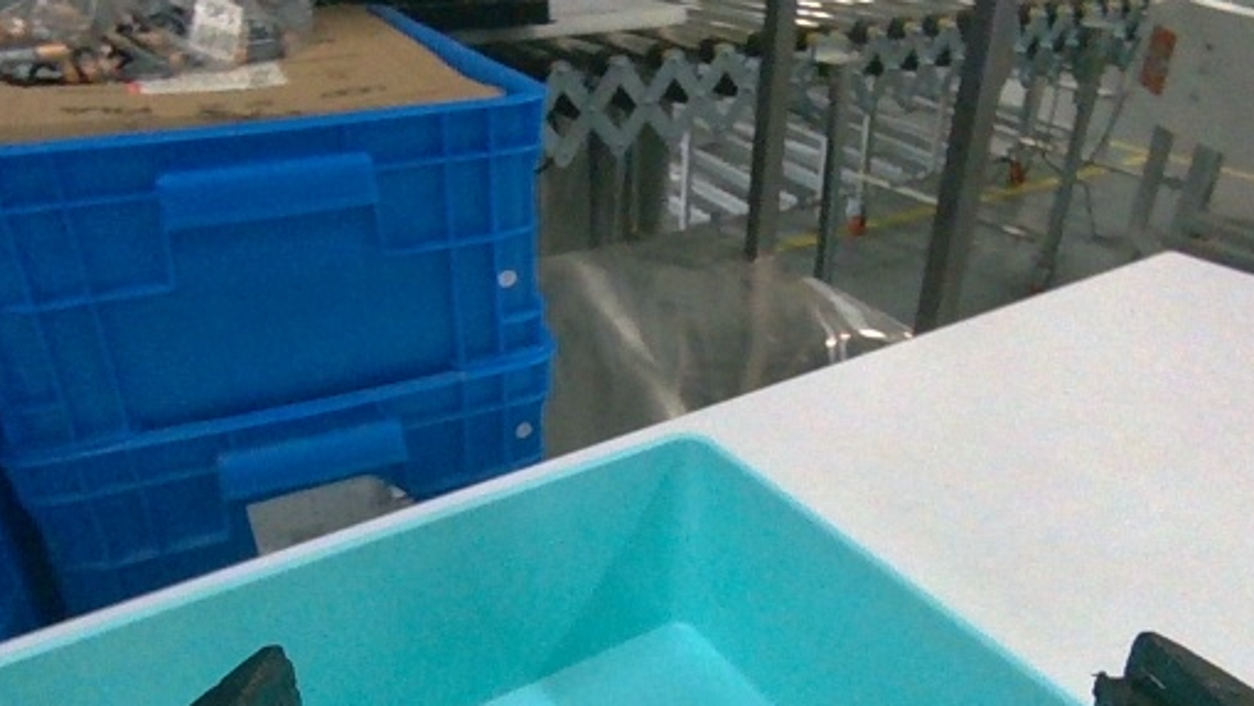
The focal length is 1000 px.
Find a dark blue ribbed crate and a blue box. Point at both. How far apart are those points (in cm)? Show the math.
Dark blue ribbed crate: pixel (141, 515), depth ≈ 54.9 cm
Blue box: pixel (156, 281), depth ≈ 49.9 cm
Gap in the image plane ≈ 12.6 cm
Depth gap = 54.9 - 49.9 = 5.0 cm
Total distance = √(gap in the image plane² + depth gap²) = √(12.6² + 5.0²) = 13.6 cm
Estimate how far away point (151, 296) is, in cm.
50.1
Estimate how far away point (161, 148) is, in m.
0.472
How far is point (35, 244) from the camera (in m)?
0.468
